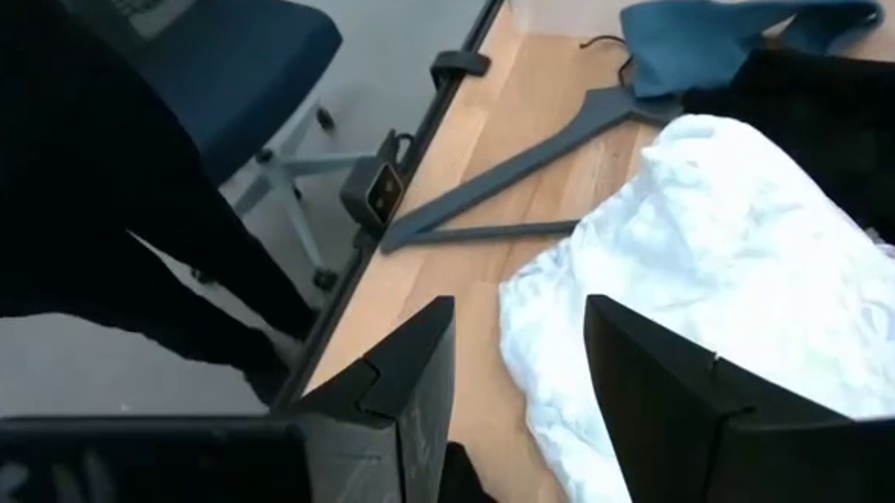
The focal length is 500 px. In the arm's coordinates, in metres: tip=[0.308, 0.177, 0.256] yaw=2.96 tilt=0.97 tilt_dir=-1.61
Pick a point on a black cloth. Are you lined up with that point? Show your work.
Black cloth: at (846, 112)
Going straight down, the gripper lands at: (563, 473)
Gap right in the image ~ 0.236 m
Gap up in the image ~ 0.234 m
Image right, in the arm's axes = (cos(yaw), sin(yaw)) = (cos(2.96), sin(2.96)) = (-0.984, 0.181)
Image up, in the arm's axes = (-sin(yaw), cos(yaw)) = (-0.181, -0.984)
Move = gap right * image right + gap up * image up = 0.236 * (-0.984, 0.181) + 0.234 * (-0.181, -0.984) = (-0.275, -0.188) m
Goal = tip + move = (0.308, 0.177) + (-0.275, -0.188) = (0.033, -0.011) m
Length of the move = sqrt((-0.275)**2 + (-0.188)**2) = 0.333 m
Lined up (within 0.02 m)? 0.333 >= 0.02, so no
